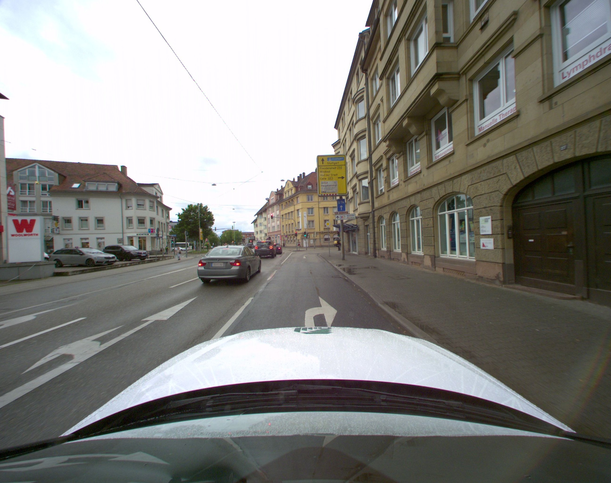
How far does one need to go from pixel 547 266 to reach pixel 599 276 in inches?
37.3

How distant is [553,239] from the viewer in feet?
16.8

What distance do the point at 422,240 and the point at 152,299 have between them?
1043cm

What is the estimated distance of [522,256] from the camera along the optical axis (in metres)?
5.91

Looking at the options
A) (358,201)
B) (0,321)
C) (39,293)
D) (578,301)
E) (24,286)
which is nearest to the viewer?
(578,301)

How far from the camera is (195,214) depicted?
50.9m

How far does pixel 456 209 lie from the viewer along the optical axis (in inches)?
322

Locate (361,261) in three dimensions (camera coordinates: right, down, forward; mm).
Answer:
(3471, 1387, 15312)

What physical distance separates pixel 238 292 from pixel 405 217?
29.2 ft

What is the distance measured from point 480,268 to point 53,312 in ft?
37.3

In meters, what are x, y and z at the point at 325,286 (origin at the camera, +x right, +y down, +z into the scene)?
(0.55, 1.59, 7.89)

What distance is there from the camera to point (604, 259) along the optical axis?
14.0 ft

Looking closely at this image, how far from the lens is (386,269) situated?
11.3 meters

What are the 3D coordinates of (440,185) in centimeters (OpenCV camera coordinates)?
(493, -202, 861)

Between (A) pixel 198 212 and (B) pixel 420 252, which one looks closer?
(B) pixel 420 252

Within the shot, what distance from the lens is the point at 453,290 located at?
244 inches

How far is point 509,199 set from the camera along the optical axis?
19.8 ft

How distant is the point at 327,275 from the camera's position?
35.0 ft

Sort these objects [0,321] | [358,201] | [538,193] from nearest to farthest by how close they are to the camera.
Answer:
[0,321] < [538,193] < [358,201]

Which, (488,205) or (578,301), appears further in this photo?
(488,205)

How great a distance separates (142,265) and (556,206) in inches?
1000

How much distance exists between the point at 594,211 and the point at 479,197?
252cm
